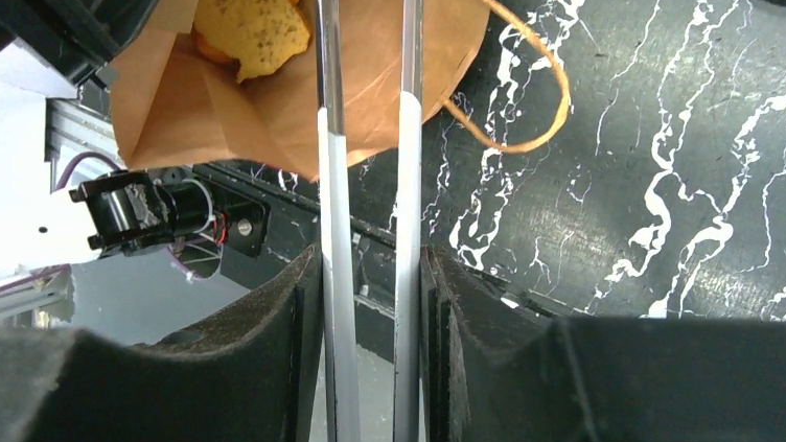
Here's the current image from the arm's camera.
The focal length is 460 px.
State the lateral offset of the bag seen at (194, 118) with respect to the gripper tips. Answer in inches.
left by 4.9

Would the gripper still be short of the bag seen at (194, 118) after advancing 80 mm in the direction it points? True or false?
True

